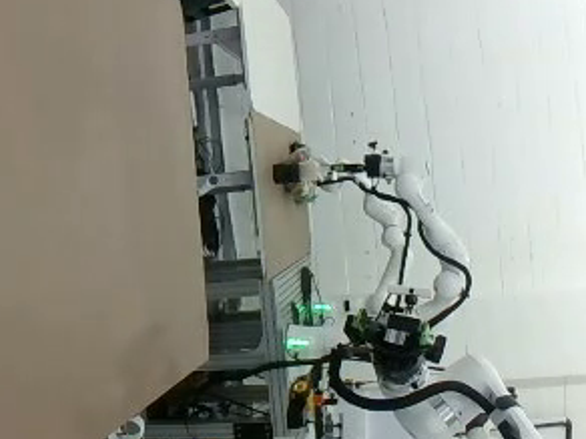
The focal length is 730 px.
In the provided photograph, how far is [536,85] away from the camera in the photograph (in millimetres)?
4060

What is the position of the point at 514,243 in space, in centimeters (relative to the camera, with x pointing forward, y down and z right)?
(410.8, 12.0, 128.8)

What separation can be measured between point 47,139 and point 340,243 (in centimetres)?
338.5

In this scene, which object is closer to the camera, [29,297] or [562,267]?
[29,297]

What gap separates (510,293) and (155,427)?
2272mm

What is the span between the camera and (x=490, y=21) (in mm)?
4104

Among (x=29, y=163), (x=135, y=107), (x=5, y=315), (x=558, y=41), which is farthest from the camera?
(x=558, y=41)

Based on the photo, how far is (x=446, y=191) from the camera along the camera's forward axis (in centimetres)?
418.7

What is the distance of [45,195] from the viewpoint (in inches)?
25.62

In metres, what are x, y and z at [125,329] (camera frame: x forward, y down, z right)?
(0.816, 0.126, -0.192)

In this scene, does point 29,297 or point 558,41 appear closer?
point 29,297

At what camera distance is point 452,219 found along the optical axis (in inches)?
164.64

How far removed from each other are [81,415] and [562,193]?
12.524 ft

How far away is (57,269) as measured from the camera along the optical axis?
2.165 feet

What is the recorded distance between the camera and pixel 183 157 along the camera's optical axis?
1.096 meters

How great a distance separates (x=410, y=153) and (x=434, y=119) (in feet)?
0.806

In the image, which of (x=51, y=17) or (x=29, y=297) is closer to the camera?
(x=29, y=297)

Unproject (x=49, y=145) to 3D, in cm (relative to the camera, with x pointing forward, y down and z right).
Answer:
(66.7, -7.4, -23.0)

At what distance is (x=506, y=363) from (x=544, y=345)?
0.251m

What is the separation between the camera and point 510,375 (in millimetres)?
4126

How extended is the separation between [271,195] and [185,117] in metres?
1.596

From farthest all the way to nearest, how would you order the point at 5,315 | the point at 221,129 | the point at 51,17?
the point at 221,129, the point at 51,17, the point at 5,315

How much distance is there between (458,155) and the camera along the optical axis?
13.668 ft
